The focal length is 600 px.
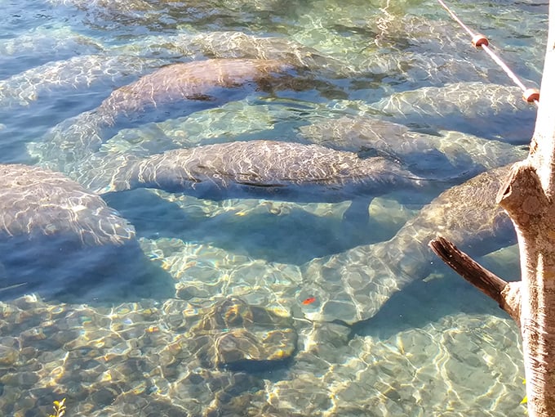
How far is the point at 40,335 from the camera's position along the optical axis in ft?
17.3

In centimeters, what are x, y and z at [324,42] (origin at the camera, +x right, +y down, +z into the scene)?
(90, -316, 1151)

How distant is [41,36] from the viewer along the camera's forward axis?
11.7 m

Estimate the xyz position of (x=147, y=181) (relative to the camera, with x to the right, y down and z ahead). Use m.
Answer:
(-1.52, -0.32, 7.02)

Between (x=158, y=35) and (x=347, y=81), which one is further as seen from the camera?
(x=158, y=35)

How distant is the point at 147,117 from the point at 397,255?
14.2ft

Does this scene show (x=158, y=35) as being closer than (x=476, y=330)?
No

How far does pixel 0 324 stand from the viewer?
5.38 meters

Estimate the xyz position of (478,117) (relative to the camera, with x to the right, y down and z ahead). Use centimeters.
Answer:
(279, -126, 834)

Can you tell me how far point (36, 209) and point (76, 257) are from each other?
62 cm

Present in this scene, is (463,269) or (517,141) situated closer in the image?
(463,269)

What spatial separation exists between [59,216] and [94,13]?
811 centimetres

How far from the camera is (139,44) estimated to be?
11.2 meters

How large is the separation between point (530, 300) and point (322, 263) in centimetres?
406

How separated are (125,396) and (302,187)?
299 cm

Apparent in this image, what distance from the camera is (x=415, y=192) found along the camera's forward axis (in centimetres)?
694

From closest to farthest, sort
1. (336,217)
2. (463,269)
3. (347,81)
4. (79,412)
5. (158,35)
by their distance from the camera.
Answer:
(463,269)
(79,412)
(336,217)
(347,81)
(158,35)

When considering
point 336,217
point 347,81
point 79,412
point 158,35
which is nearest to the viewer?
point 79,412

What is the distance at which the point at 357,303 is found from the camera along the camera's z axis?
570 centimetres

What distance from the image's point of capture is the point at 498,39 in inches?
463

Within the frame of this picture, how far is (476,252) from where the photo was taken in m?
5.87

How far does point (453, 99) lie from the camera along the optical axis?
8.66 m

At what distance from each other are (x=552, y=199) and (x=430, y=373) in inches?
135
